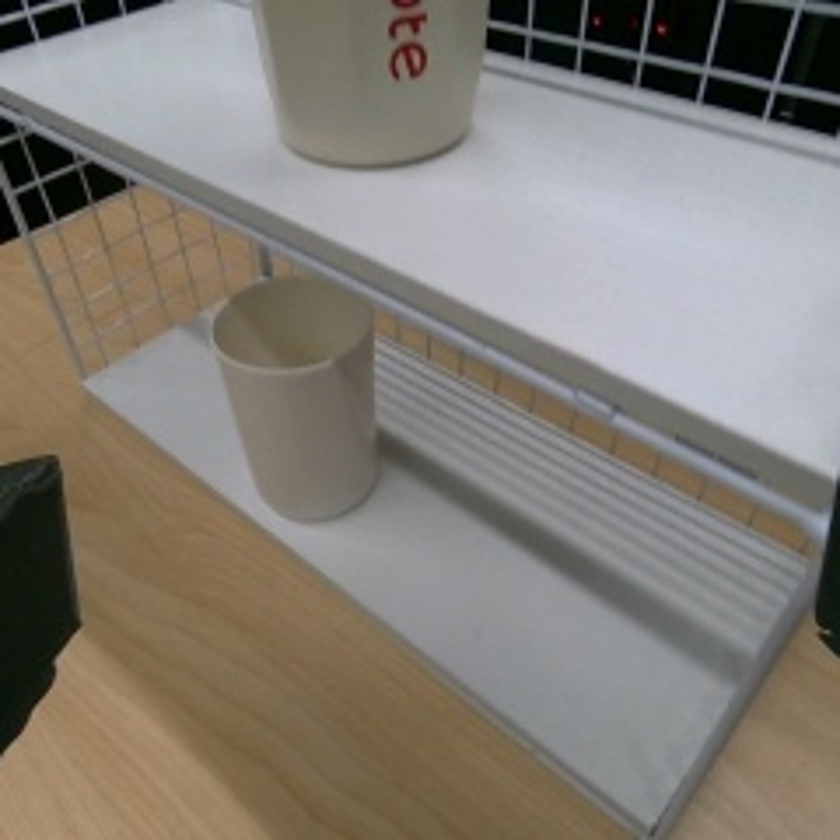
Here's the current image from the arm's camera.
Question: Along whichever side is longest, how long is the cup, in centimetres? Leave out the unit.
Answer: 11.6

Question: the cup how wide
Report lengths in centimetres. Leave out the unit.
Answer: 6.3

